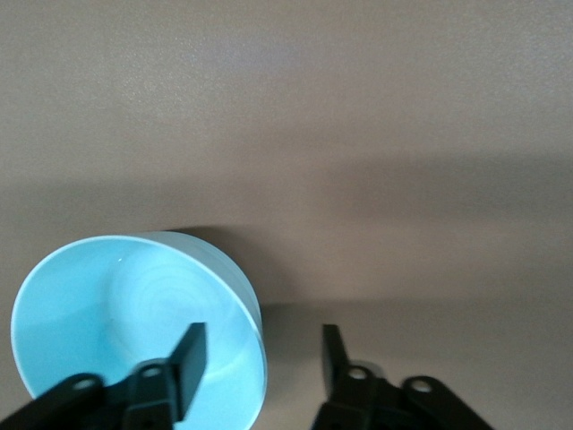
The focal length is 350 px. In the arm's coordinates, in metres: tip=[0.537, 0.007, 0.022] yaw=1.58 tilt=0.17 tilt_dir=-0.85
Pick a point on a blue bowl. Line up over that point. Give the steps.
Blue bowl: at (117, 309)
Spot straight below the gripper: (274, 314)
Offset right in the picture ≈ -0.091 m
Offset up in the picture ≈ -0.001 m
Picture right, in the arm's axes = (cos(yaw), sin(yaw)) = (cos(1.58), sin(1.58)) = (-0.009, 1.000)
Picture up, in the arm's axes = (-sin(yaw), cos(yaw)) = (-1.000, -0.009)
Move = offset right × picture right + offset up × picture up = -0.091 × (-0.009, 1.000) + (-0.001) × (-1.000, -0.009) = (0.002, -0.091) m
Target = tip + move = (0.537, 0.007) + (0.002, -0.091) = (0.539, -0.084) m
Length of the move = √(0.002² + (-0.091)²) = 0.091 m
Lined up before the move (within 0.02 m)? 0.091 ≥ 0.02, so no
